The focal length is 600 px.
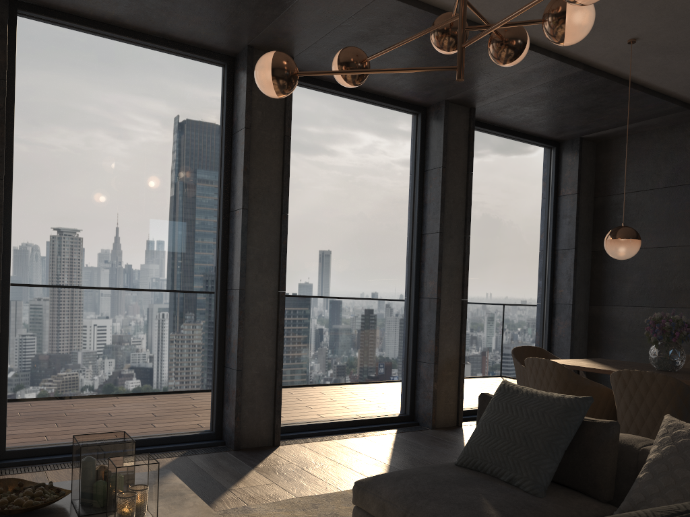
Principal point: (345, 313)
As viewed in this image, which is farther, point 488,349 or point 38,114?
point 488,349

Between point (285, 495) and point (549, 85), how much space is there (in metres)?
3.90

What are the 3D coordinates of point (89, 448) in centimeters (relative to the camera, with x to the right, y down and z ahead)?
(-94, 50, 220)

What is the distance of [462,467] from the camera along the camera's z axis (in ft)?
9.25

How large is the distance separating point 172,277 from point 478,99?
313 cm

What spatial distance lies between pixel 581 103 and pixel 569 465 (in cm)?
394

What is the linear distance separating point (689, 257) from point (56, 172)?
5.54 m

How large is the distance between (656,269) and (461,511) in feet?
15.6

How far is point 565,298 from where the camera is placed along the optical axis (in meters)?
6.52

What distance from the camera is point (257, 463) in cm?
412

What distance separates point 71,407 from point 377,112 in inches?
139

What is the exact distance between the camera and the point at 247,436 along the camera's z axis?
14.8 ft

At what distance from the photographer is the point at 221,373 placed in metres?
4.63

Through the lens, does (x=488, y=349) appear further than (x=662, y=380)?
Yes

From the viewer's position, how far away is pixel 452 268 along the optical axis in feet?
18.2

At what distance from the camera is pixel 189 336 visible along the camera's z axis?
4533mm

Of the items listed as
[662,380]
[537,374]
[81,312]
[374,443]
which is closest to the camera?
[662,380]

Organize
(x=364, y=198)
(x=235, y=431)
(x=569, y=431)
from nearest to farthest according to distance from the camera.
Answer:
(x=569, y=431), (x=235, y=431), (x=364, y=198)

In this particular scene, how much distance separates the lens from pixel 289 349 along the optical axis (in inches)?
196

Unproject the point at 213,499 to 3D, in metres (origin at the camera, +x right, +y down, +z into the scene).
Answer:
(-0.74, 1.05, 3.37)

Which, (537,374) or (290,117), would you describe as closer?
(537,374)

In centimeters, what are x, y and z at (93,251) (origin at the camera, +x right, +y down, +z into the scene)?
(-175, -43, 415)

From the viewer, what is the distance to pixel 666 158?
5.93 m
